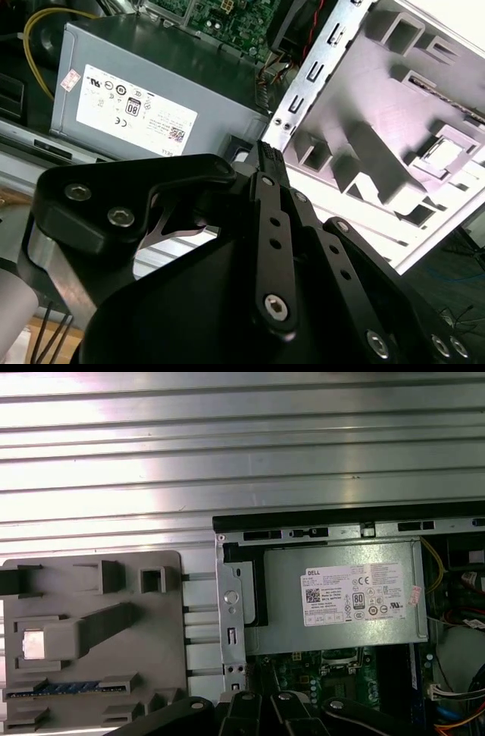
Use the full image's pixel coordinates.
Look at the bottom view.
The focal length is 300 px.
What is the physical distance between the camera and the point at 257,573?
21.0 centimetres

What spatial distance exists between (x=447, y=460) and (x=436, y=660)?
0.26 m

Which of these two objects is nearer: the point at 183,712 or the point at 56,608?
the point at 183,712

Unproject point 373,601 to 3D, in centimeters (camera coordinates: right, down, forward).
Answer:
(9.8, 3.3, 22.3)

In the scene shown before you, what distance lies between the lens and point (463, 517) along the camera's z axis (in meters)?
0.22

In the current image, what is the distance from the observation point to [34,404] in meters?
0.38

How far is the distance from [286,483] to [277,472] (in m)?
0.02

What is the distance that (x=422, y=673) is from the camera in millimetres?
354

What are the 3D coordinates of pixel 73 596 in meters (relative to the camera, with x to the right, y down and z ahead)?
(-0.210, 0.049, 0.368)

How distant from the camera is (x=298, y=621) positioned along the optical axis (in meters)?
0.22

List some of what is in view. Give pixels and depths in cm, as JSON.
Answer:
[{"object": "blue memory stick", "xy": [71, 686], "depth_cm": 35.4}, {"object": "cpu", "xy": [32, 643], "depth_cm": 35.2}]

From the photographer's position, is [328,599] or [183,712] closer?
[183,712]

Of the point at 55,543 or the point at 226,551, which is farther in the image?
the point at 55,543

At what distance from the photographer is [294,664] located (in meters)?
0.36

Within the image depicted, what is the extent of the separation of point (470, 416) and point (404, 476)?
12.1 centimetres

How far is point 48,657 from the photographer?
0.23 metres

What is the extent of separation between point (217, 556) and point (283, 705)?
122mm

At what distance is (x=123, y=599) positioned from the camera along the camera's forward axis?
14.60 inches
